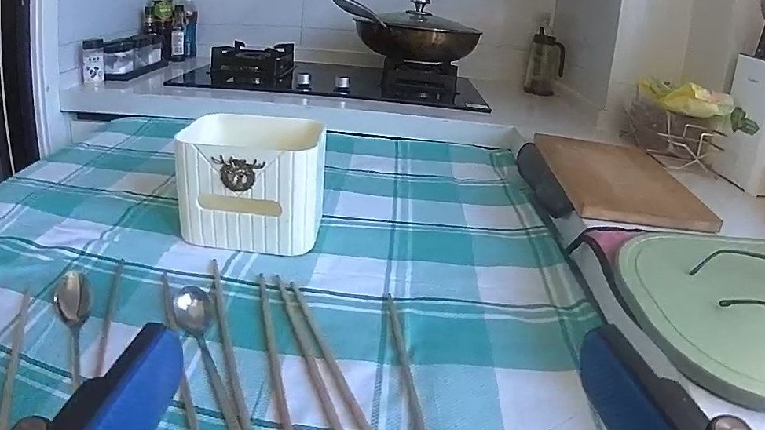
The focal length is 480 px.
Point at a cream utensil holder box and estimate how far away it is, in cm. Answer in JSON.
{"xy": [250, 173], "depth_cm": 49.4}
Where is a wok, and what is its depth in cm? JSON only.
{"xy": [415, 34], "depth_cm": 105.5}
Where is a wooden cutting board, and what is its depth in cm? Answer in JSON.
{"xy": [616, 183], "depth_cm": 61.6}
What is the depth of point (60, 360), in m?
0.326
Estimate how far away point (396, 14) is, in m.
1.160
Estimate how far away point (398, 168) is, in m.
0.828
